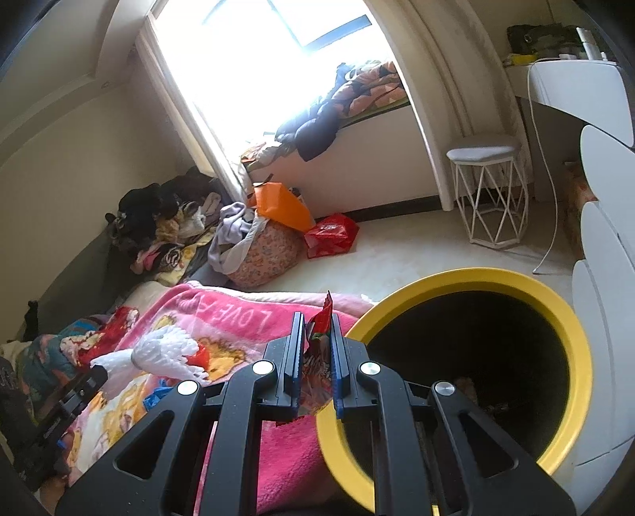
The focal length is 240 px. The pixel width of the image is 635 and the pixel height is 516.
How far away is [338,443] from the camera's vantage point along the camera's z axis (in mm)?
165

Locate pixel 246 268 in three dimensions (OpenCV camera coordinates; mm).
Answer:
(-446, 49, 1513)

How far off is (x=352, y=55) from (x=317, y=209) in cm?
115.7

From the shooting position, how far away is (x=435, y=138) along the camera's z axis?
0.87 metres

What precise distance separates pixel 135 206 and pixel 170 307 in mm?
1292

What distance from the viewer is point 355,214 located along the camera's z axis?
5.407 ft

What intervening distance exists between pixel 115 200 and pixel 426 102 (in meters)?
2.66

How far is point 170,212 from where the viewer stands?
1.53 meters

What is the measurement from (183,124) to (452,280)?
2116mm

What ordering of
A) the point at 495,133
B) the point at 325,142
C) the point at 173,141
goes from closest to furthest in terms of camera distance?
the point at 495,133 → the point at 325,142 → the point at 173,141

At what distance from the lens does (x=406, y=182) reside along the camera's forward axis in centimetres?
132.0

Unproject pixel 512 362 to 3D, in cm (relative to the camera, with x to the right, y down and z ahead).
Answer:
(25.8, 13.5, 22.2)

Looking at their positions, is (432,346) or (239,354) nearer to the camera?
(432,346)

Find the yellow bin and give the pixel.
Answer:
(572, 330)

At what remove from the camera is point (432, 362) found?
301 millimetres

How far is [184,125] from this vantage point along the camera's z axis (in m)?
1.54

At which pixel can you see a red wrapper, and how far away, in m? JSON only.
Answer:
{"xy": [322, 324], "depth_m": 0.108}

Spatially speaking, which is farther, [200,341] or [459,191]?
[459,191]

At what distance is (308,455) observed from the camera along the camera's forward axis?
0.19 metres
